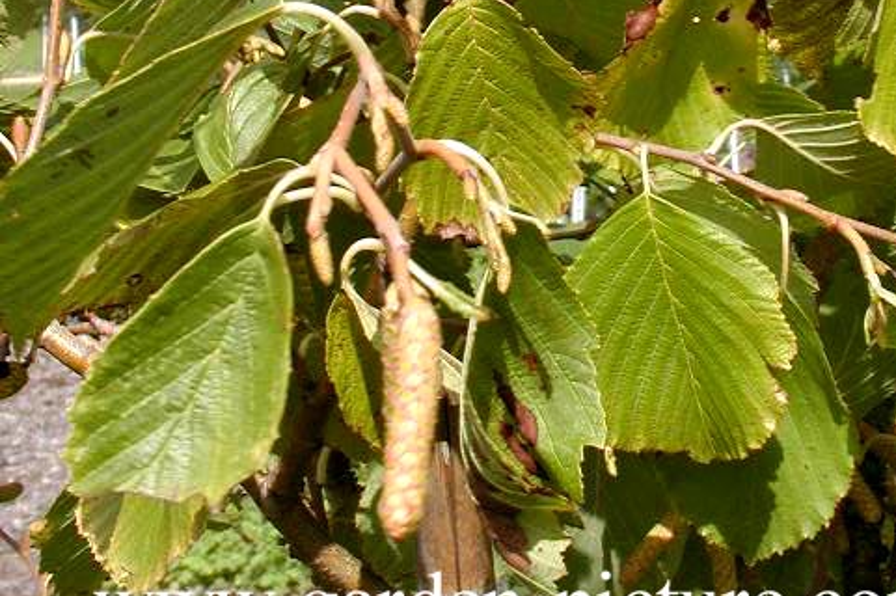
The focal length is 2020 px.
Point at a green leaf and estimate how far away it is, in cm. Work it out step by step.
Position in the image: (803, 431)
Endpoints: (762, 215), (781, 550)
Size in pixels = √((781 − 762)² + (550 − 215)²) = 336 px
Real size ≈ 4.8 cm
Depth = focal length × real size ÷ size in pixels = 2020 × 4.8 ÷ 336 = 28.9 cm
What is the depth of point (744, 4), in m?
0.301
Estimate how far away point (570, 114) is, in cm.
25.6
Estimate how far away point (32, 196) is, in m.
0.216
